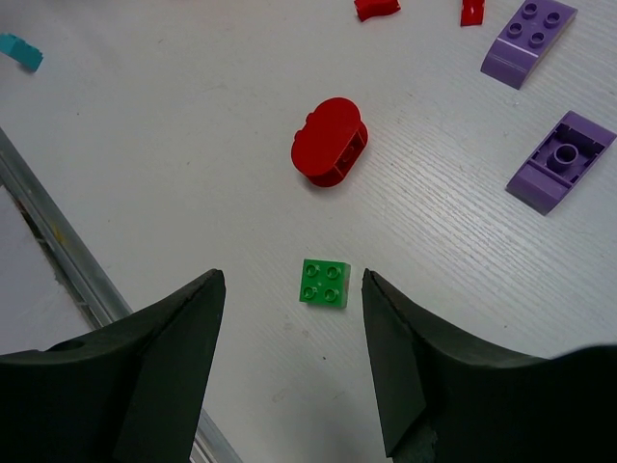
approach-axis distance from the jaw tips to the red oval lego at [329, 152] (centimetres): 13.8
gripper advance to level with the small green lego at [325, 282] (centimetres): 6.5
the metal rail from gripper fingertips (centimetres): 35.3
